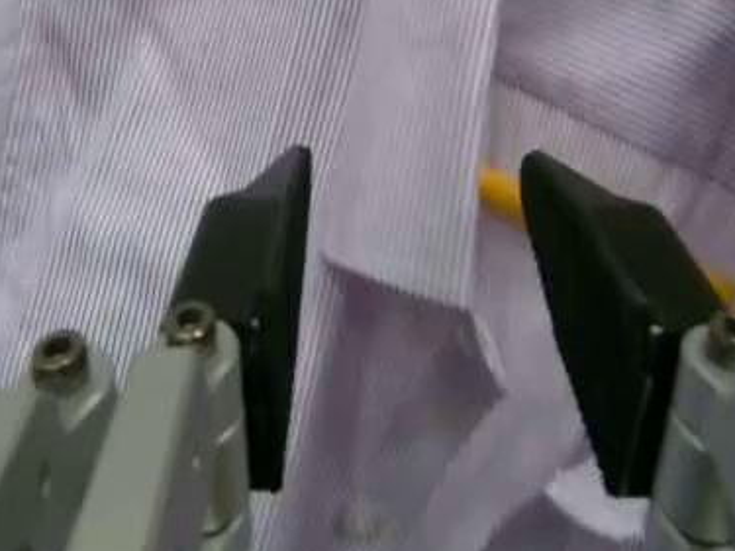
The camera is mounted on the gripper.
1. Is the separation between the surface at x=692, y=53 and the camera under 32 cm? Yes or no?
yes
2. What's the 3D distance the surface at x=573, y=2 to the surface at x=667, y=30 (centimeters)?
approximately 3 cm
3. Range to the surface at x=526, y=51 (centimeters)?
approximately 22 cm
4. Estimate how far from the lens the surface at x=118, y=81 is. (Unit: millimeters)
approximately 226 mm
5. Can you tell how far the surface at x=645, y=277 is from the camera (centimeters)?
approximately 11 cm
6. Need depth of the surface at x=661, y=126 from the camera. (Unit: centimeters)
approximately 22 cm
